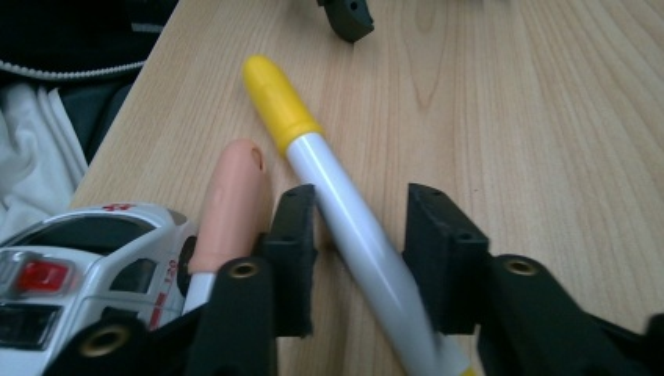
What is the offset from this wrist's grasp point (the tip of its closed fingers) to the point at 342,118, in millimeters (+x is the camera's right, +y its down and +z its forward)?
(-5, -34, 23)

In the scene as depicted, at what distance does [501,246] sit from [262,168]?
8.2 centimetres

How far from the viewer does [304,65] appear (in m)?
0.150

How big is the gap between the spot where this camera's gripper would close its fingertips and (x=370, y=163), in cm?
2.1

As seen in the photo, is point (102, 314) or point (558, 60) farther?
point (558, 60)

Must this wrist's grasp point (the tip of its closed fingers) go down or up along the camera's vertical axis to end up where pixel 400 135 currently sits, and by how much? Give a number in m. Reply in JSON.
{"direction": "up", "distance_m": 0.027}

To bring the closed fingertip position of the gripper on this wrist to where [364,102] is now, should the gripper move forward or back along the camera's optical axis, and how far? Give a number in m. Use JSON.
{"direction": "forward", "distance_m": 0.027}

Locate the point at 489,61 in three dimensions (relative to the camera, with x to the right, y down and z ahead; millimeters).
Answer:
(70, -56, 150)

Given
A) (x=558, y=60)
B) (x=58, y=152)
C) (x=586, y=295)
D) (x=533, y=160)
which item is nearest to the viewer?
(x=586, y=295)

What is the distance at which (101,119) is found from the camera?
0.213m

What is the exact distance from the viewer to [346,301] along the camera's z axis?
10.2 centimetres

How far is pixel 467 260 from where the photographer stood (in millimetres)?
65

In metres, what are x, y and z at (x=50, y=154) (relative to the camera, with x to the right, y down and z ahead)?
(-0.150, -0.018, 0.180)

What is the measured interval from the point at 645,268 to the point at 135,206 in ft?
0.513

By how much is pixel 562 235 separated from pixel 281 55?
0.131 metres

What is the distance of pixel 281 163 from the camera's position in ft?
0.410

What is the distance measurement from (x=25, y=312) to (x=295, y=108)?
0.282 feet

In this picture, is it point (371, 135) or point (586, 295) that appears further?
point (371, 135)

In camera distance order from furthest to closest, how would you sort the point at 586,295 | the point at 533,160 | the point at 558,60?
1. the point at 558,60
2. the point at 533,160
3. the point at 586,295

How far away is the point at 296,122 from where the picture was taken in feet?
0.372

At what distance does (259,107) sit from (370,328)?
0.271 feet

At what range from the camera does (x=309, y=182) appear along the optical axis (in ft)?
0.351

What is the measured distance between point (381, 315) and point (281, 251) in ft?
0.133

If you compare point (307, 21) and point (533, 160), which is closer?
point (533, 160)

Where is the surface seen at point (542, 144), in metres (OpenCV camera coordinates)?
(0.080, -0.016, 0.128)

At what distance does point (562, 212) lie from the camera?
4.52 inches

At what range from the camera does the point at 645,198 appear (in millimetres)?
117
